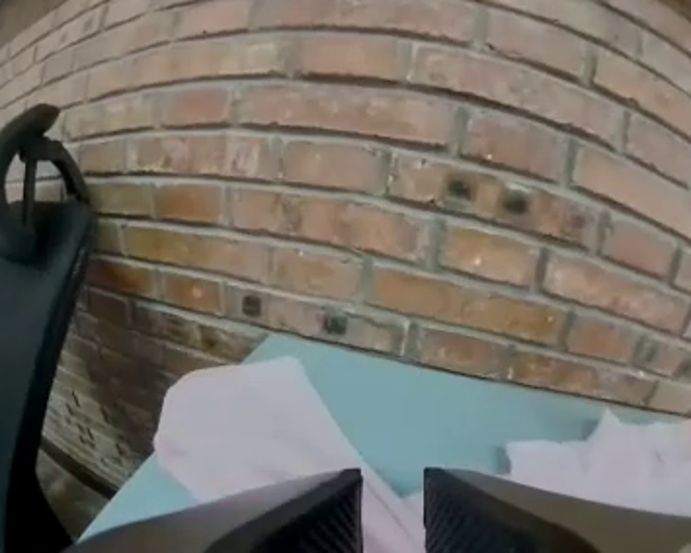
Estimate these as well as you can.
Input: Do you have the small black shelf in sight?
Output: No.
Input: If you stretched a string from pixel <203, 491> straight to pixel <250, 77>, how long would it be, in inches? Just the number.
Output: 15.5
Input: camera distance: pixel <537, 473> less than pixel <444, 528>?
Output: No.
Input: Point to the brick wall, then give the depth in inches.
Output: <449, 165>, 11.2 inches
